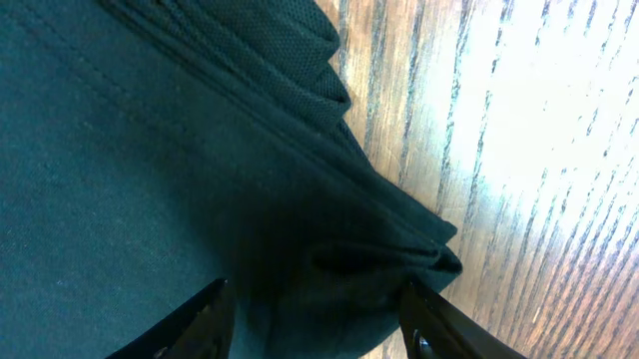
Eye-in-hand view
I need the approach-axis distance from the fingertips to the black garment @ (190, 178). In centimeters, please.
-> 1.1 cm
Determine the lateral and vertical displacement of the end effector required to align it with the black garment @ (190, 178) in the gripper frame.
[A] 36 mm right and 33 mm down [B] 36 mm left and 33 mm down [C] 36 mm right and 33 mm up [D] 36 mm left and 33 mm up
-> D
